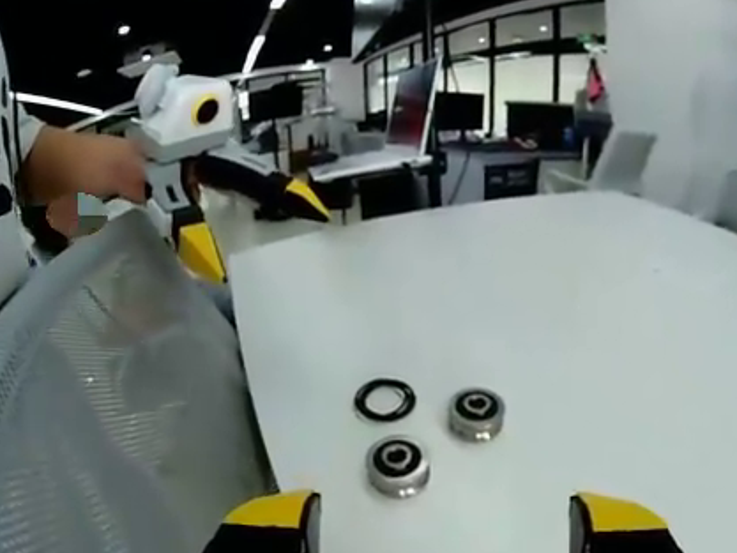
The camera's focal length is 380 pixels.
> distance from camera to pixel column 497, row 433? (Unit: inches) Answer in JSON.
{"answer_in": 9.6}
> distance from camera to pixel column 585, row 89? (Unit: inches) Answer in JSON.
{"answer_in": 81.6}
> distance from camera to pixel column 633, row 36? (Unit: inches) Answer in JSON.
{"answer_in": 67.4}
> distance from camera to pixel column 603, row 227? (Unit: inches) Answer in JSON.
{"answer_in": 26.9}
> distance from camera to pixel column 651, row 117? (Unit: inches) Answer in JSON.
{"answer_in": 71.3}
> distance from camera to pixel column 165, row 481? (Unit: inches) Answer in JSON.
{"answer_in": 6.9}
